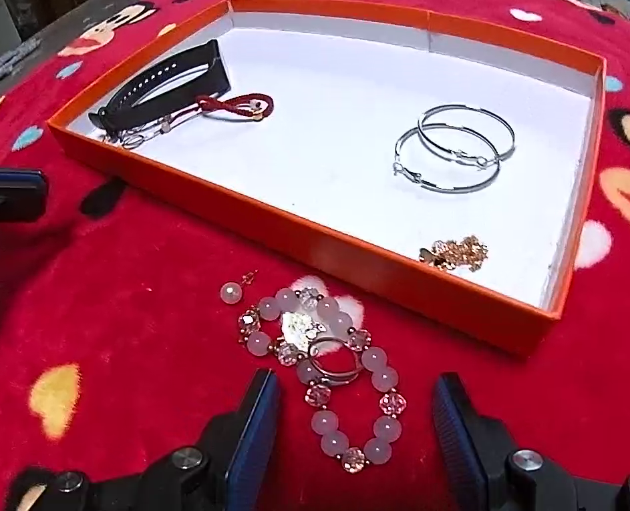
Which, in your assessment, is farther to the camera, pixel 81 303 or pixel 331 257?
pixel 81 303

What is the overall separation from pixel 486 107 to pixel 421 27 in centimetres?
8.2

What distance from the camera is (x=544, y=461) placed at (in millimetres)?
67

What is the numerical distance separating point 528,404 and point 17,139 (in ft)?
1.261

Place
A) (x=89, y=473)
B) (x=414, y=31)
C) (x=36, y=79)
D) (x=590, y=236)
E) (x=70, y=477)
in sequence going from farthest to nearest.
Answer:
(x=36, y=79) > (x=414, y=31) > (x=590, y=236) > (x=89, y=473) > (x=70, y=477)

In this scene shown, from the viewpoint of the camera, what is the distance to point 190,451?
3.04 inches

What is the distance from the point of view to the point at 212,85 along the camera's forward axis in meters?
0.231

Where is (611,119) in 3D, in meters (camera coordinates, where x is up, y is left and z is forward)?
(0.084, -0.174, 0.189)

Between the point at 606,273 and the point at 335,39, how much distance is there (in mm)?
237

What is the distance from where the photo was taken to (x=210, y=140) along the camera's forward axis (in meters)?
0.212

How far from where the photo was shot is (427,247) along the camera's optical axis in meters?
0.147

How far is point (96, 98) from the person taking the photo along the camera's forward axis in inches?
9.69

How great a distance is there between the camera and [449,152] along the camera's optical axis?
0.173m

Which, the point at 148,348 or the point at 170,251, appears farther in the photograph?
the point at 170,251

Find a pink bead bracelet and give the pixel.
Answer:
(353, 398)

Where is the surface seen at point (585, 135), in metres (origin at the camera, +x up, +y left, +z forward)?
(0.065, -0.139, 0.174)

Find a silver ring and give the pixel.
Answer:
(336, 358)

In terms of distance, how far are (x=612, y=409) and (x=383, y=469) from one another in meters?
0.079

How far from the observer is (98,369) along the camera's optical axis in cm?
13.9
